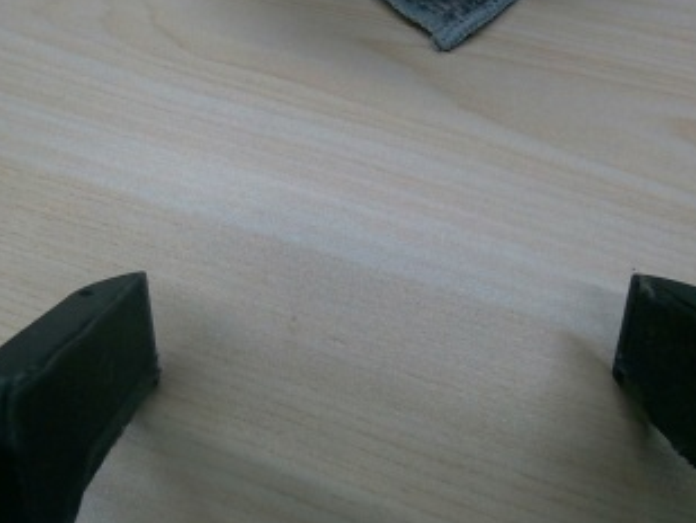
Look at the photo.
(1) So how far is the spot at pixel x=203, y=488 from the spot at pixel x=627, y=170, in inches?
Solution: 4.8 in.
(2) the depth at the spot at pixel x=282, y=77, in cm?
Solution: 13.7 cm.
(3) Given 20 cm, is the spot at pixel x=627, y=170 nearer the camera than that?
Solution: Yep.
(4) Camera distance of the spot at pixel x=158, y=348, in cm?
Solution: 10.1 cm.
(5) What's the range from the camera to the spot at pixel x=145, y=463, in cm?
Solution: 9.2 cm.
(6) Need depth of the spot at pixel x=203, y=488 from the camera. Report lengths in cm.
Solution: 9.0 cm.
